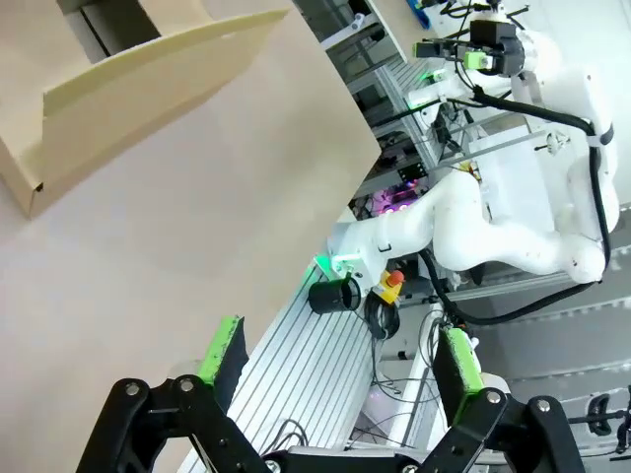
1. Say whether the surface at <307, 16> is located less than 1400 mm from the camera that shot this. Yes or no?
no
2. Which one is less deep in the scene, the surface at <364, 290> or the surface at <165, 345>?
the surface at <165, 345>
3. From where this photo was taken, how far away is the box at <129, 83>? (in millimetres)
262 mm
